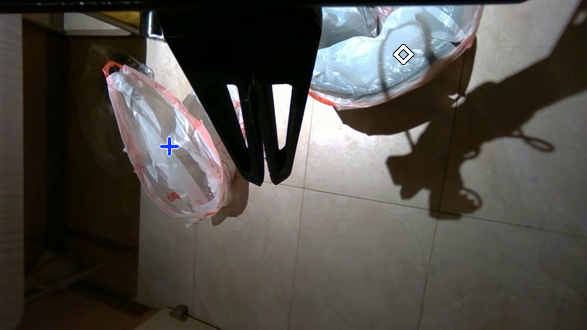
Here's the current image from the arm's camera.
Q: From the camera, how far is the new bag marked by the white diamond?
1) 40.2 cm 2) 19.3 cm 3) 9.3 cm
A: 1
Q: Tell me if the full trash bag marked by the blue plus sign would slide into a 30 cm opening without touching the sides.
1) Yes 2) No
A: 1
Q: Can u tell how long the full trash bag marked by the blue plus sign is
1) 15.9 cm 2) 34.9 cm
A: 2
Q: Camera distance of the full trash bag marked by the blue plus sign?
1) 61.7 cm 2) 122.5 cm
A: 1
